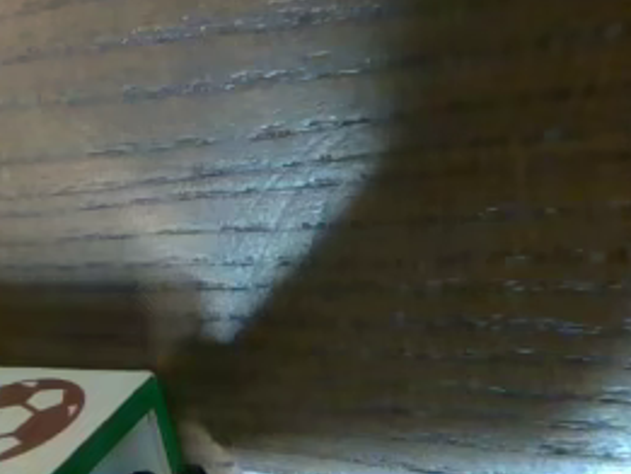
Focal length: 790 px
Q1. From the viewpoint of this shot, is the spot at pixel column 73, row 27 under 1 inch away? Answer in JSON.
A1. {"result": false}

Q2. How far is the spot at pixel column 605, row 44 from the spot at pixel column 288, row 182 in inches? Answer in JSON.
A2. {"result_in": 1.3}

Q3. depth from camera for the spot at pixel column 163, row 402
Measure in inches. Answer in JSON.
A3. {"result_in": 4.0}

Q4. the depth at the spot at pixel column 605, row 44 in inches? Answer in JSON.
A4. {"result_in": 2.9}

